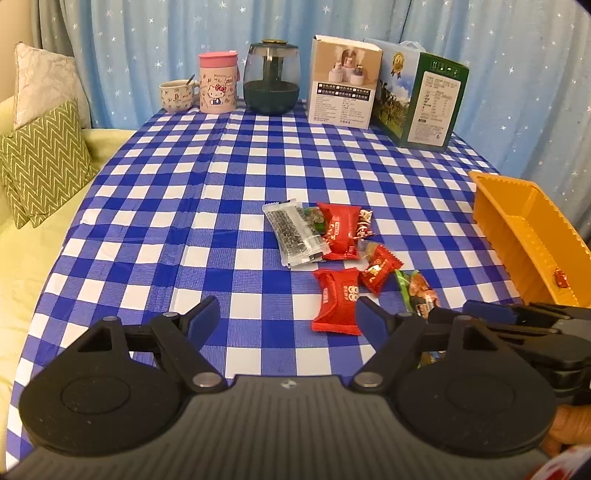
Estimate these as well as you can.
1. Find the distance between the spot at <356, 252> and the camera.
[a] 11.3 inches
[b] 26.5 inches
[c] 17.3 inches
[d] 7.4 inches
[a]
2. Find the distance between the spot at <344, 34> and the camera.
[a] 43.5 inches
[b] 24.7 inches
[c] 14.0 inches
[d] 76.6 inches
[b]
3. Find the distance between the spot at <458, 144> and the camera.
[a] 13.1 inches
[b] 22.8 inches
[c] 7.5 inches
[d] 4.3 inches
[b]
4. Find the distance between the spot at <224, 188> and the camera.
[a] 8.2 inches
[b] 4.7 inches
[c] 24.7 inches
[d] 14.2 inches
[d]
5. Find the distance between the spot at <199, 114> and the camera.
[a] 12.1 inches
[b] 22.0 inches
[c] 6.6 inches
[b]
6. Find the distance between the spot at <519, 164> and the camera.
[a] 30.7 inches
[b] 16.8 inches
[a]
